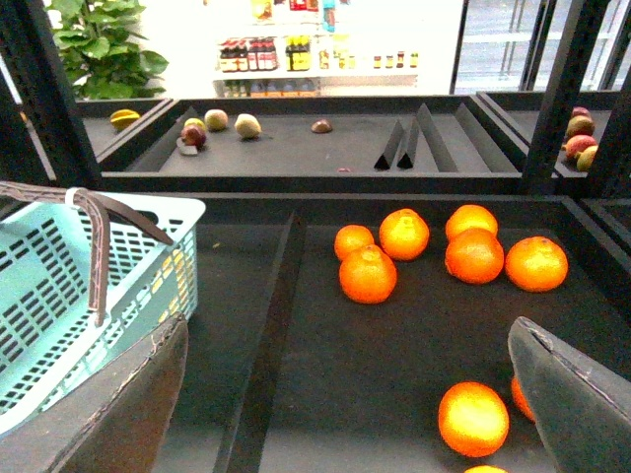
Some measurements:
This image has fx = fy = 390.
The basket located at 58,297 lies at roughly 0.658 m from the camera.
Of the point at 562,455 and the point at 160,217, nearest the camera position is the point at 562,455.
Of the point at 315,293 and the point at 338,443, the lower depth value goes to the point at 338,443.
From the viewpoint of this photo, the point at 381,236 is 0.781 m away.
